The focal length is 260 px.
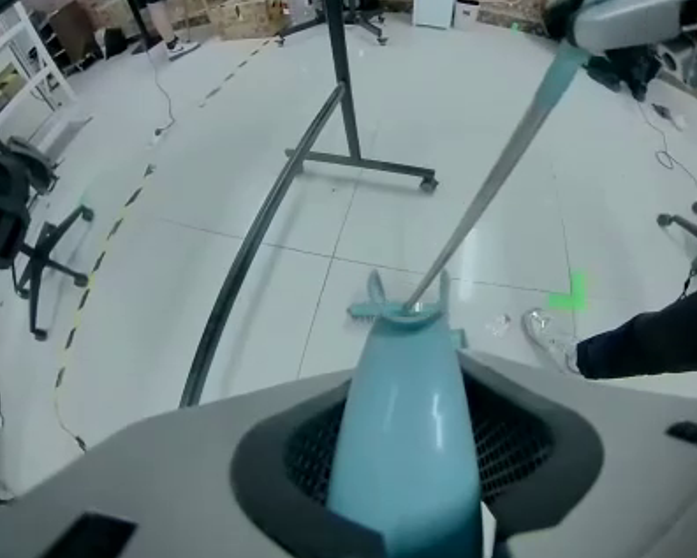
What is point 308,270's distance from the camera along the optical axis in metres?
0.839

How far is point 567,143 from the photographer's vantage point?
2.804 feet

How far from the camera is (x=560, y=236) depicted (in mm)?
727

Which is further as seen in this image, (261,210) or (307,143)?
(307,143)

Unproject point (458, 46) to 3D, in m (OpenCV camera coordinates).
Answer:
(0.676, -1.562, 1.247)

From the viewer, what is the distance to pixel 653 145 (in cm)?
76.1

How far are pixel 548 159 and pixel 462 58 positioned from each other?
954 mm

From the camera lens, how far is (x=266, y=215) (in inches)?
18.37

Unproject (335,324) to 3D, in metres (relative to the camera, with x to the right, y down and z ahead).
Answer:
(-0.039, 0.130, 0.771)

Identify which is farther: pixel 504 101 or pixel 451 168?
pixel 504 101

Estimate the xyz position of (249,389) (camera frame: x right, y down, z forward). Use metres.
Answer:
(-0.283, 0.313, 0.748)

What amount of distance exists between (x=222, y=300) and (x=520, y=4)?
275.0 cm

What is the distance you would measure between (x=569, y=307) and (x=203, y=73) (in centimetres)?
248.0

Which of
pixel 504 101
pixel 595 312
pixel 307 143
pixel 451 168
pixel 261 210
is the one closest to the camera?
pixel 261 210

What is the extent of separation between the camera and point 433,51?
123.7 cm

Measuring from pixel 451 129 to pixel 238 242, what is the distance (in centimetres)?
97.2

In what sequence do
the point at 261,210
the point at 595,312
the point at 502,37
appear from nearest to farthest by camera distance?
the point at 261,210, the point at 595,312, the point at 502,37

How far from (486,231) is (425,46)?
1454mm

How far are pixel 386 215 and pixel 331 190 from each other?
228 mm

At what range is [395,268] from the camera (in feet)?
2.610

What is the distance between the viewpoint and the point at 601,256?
2.209ft

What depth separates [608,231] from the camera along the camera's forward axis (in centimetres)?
69.3
